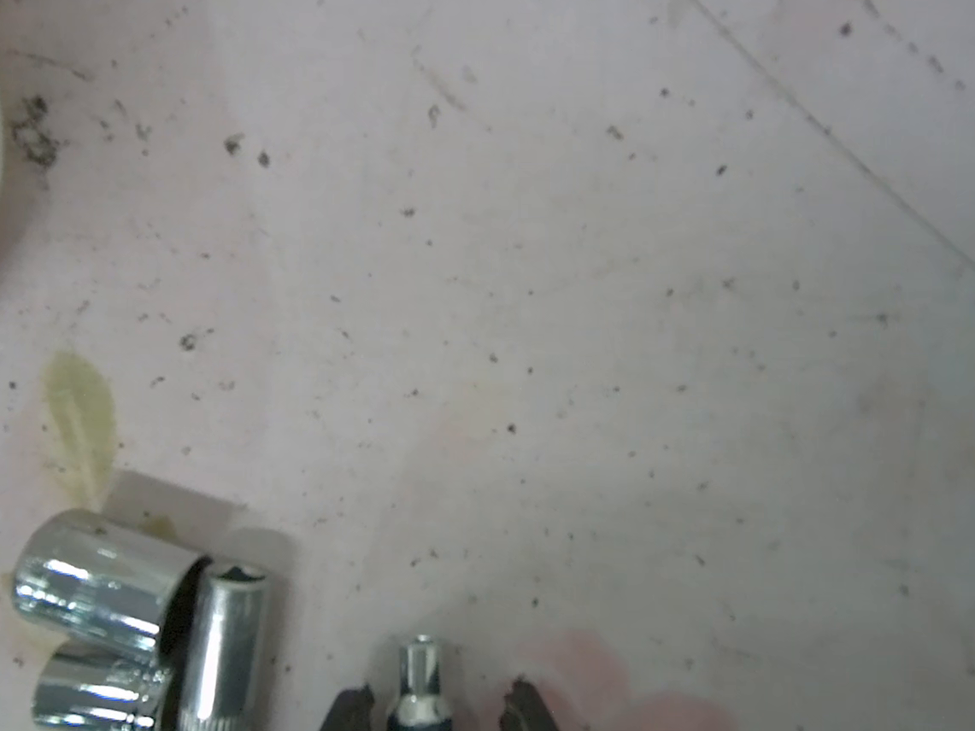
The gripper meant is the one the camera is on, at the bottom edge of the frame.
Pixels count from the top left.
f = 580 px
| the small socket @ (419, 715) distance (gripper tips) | 0.2cm |
